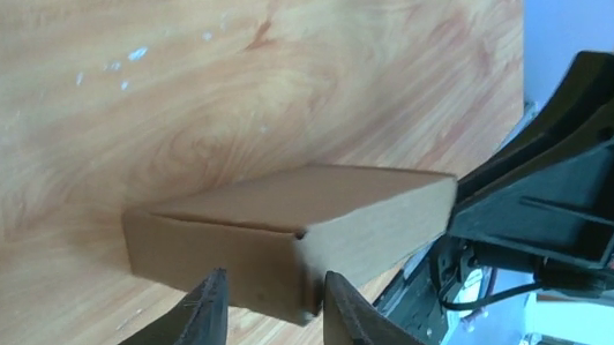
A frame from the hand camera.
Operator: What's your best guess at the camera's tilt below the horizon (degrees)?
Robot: 35
